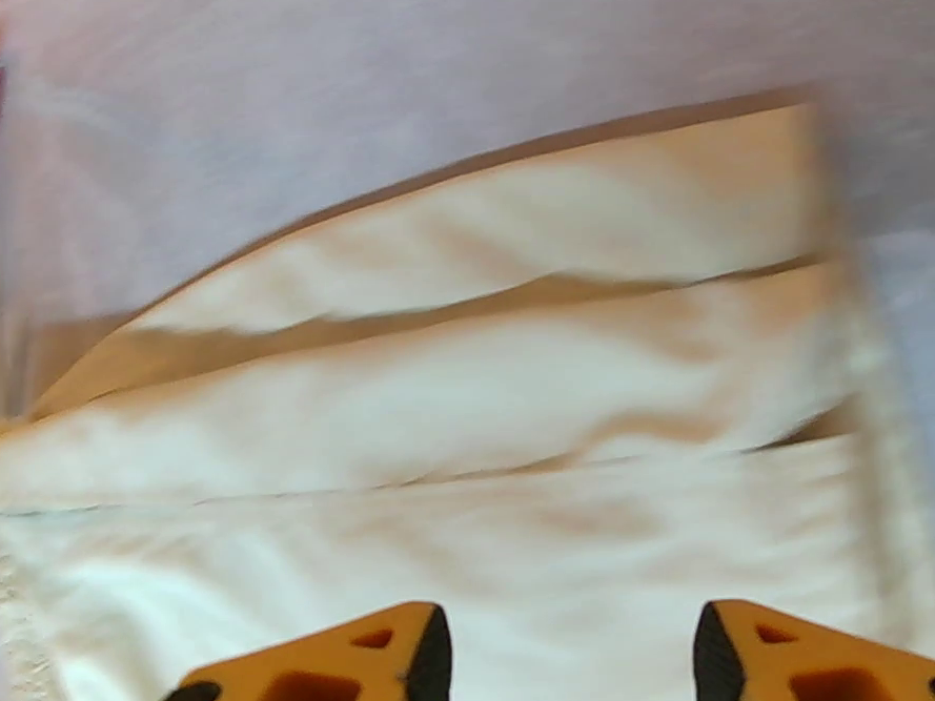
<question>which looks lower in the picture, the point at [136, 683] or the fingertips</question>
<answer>The point at [136, 683] is lower in the picture.</answer>
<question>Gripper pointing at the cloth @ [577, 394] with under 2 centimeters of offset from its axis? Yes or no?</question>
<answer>no</answer>
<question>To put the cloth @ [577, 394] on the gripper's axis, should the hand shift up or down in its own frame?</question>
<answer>Move down.</answer>
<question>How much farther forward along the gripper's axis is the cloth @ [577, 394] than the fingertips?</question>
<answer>About 99 millimeters, forward only.</answer>
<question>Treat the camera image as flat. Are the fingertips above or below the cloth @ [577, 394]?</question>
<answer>The fingertips appear below the cloth @ [577, 394] in the camera image.</answer>
